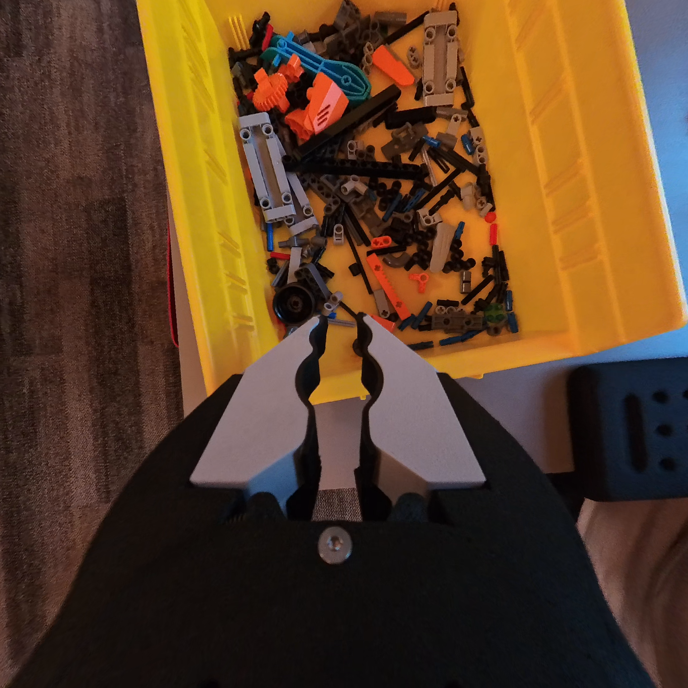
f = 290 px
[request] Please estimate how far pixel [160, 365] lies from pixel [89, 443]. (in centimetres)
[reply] roughly 34.8 cm
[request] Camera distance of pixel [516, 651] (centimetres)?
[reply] roughly 3.9 cm
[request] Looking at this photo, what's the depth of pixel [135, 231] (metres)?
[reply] roughly 0.952 m
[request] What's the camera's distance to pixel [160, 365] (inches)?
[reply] roughly 37.4 in
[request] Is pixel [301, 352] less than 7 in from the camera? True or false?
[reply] true
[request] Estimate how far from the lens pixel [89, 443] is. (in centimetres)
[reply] roughly 95.0 cm
